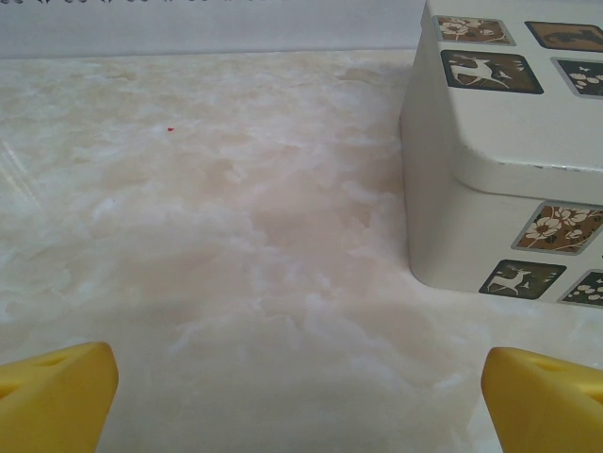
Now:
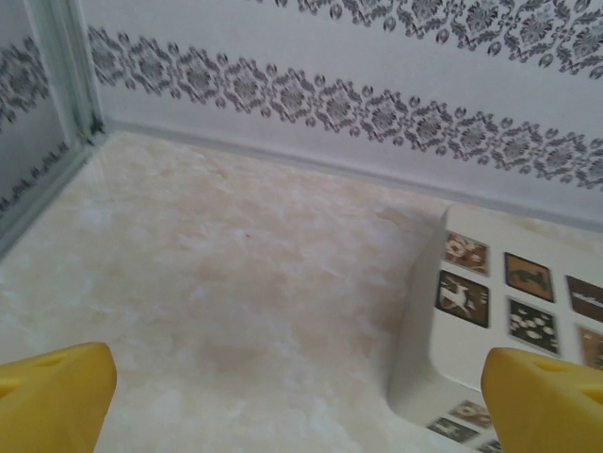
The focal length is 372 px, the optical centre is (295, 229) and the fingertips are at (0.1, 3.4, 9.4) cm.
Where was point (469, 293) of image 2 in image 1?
[494, 64]
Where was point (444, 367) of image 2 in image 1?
[492, 149]
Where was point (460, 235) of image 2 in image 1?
[454, 17]
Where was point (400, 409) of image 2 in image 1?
[435, 275]
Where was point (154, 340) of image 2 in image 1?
[41, 277]
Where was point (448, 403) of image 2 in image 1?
[512, 227]
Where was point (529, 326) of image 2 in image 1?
[600, 80]
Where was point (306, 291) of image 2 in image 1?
[263, 171]
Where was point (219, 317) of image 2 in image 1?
[139, 227]
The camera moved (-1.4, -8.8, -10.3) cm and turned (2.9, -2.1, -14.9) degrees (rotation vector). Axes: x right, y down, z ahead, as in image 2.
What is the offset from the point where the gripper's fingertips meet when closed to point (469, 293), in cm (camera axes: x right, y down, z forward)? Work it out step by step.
Same point in image 1: (494, 64)
Lens distortion: small
Without the rotation = (494, 64) rotated by (-2.9, 2.1, 14.9) degrees = (542, 141)
Disparity in y = 141 − 293 = -152 px
Pixels from centre = 141 − 229 = -88 px
Depth = (focal length × move down − pixels from centre × move ahead) ÷ disparity = (372 × (-8.8) − (-88) × (-10.3)) ÷ (-152) = (-3273.6 − 906.4) ÷ (-152) = -4180 ÷ (-152) = 27.5 cm
Right of the camera ≈ 13.0 cm
Down from the camera ≈ 4.8 cm
From the fingertips = (right, down, depth) − fingertips = (13.0, 4.8, 27.5) − (0.1, 3.4, 9.4) = (12.9, 1.4, 18.1) cm
If I closed now, would that point be between the fingertips? no
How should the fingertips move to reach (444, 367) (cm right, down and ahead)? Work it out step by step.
Same point in image 1: (492, 149)
Lens distortion: small
Without the rotation = (492, 149) rotated by (-2.9, 2.1, 14.9) degrees = (520, 223)
Disparity in y = 223 − 367 = -144 px
Pixels from centre = 223 − 229 = -6 px
Depth = (focal length × move down − pixels from centre × move ahead) ÷ disparity = (372 × (-8.8) − (-6) × (-10.3)) ÷ (-144) = (-3273.6 − 61.8) ÷ (-144) = -3335.4 ÷ (-144) = 23.2 cm
Right of the camera = (x − centre x) × depth ÷ focal length = (444 − 295) × 23.2 ÷ 372 = 9.3 cm
Down from the camera = (y − centre y) × depth ÷ focal length = (367 − 229) × 23.2 ÷ 372 = 8.6 cm
From the fingertips = (right, down, depth) − fingertips = (9.3, 8.6, 23.2) − (0.1, 3.4, 9.4) = (9.2, 5.2, 13.8) cm
If I closed now, would that point be between the fingertips? no
